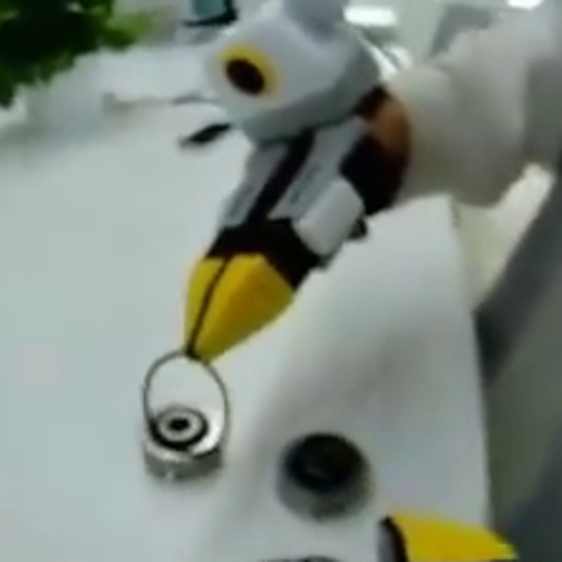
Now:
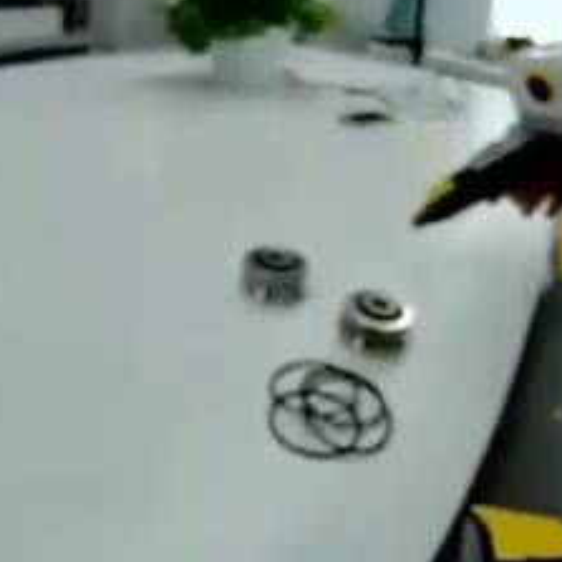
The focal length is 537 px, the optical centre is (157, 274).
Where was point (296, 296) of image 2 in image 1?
[215, 465]
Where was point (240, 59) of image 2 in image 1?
[54, 97]
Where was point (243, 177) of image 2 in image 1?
[97, 274]
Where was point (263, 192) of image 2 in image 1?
[126, 292]
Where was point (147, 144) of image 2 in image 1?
out of view
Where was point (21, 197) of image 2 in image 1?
out of view
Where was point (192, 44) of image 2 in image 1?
out of view
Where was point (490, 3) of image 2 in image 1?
out of view
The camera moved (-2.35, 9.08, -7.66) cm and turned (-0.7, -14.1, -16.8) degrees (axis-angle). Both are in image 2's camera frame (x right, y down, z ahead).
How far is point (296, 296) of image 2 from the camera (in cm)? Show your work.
In image 1: (215, 465)
Lens distortion: too large to triangulate
Depth by eye ≈ 32.4 cm
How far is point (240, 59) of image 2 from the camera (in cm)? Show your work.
In image 1: (54, 97)
Lens distortion: too large to triangulate
Depth by eye ≈ 93.3 cm
